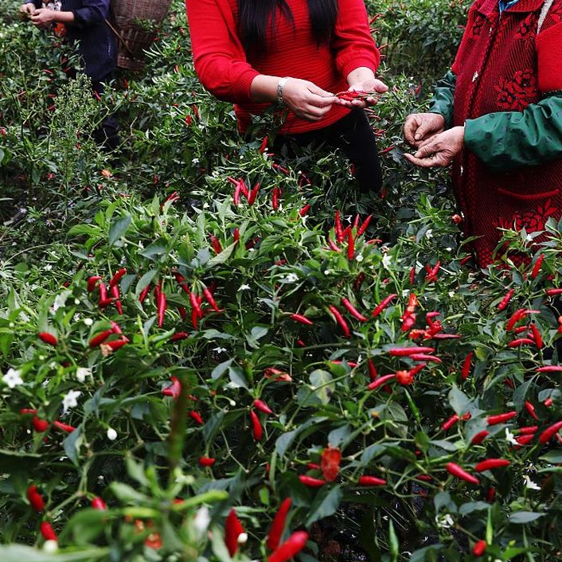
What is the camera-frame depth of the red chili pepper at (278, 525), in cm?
82.0
